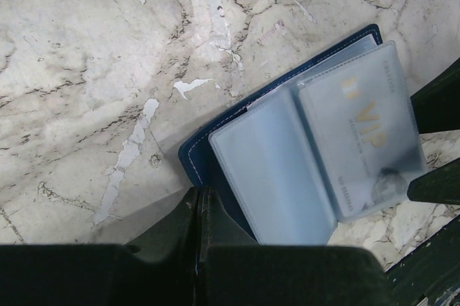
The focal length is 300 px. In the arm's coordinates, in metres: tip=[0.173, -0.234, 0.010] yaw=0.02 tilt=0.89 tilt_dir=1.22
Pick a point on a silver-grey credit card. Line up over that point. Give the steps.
Silver-grey credit card: pixel (355, 98)
Going straight down, the gripper lands at: (196, 191)
Offset right in the picture ≈ 0.084 m
Offset up in the picture ≈ 0.049 m
Picture right, in the arm's axes = (cos(yaw), sin(yaw)) = (cos(0.02), sin(0.02)) = (1.000, 0.020)
Picture up, in the arm's axes = (-sin(yaw), cos(yaw)) = (-0.020, 1.000)
Move = offset right * picture right + offset up * picture up = 0.084 * (1.000, 0.020) + 0.049 * (-0.020, 1.000) = (0.083, 0.051) m
Target = tip + move = (0.173, -0.234) + (0.083, 0.051) = (0.256, -0.183) m
Distance to move = sqrt(0.083^2 + 0.051^2) = 0.097 m
Lined up before moving (within 0.02 m)? 0.097 >= 0.02, so no
